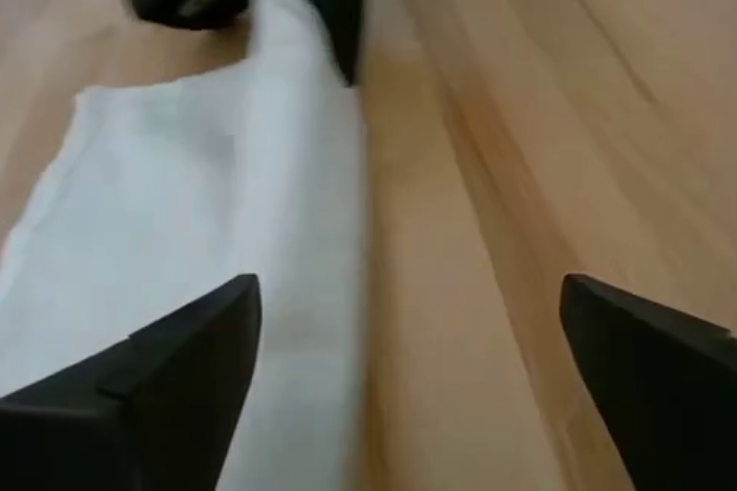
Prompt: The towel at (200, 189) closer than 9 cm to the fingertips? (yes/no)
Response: no

